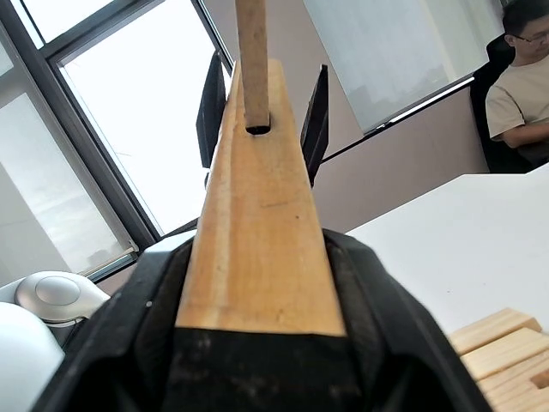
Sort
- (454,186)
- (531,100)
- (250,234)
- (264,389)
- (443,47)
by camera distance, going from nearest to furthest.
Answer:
(264,389) < (250,234) < (454,186) < (531,100) < (443,47)

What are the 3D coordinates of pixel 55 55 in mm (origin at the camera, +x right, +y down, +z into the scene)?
(-1197, -933, 1444)

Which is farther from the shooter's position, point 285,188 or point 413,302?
point 285,188

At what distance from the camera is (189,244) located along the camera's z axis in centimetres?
8.0

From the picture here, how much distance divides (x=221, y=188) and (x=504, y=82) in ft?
5.023

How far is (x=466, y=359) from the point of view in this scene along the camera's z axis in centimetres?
29.6

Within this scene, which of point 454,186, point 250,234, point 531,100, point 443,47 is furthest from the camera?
point 443,47

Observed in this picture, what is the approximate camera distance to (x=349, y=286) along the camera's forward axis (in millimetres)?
68

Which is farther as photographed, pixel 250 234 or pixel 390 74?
pixel 390 74

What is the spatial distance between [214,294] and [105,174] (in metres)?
1.794

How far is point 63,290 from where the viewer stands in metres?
0.294

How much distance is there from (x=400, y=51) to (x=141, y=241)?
1.847m

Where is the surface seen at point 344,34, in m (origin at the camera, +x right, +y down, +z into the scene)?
(0.413, -1.004, 1.406)

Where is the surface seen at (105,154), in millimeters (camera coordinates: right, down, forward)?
(-967, -394, 1561)

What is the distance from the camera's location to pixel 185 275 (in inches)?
2.89

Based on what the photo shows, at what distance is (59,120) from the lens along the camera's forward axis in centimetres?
150.1

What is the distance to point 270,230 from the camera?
0.079 meters

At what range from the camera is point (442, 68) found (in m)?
1.409

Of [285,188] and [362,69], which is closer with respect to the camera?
[285,188]

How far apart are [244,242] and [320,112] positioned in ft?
0.276

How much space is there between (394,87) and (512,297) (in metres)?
1.439

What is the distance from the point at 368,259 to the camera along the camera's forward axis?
0.071 meters

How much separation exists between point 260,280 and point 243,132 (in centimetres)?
6.3
